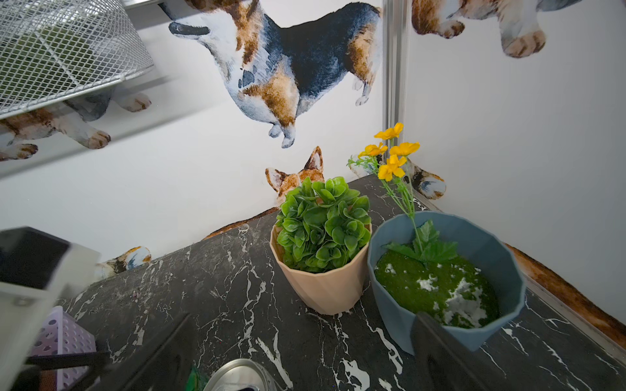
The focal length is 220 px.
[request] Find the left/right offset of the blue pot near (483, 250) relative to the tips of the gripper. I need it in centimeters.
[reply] 20.0cm to the right.
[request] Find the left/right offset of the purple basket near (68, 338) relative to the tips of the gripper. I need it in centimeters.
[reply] 35.4cm to the left.
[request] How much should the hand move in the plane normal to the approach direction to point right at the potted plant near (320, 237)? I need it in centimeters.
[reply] 1.9cm to the right, 7.2cm down.
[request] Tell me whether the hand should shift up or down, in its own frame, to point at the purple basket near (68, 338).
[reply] Down.
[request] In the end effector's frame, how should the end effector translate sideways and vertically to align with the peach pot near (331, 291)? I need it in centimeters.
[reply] 3.2cm to the right, 12.6cm down.
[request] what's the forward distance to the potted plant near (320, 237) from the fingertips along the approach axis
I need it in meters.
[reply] 0.158m.
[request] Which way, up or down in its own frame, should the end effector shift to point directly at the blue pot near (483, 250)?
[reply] Down.
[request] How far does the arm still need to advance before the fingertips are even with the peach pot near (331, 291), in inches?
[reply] 5.1in.
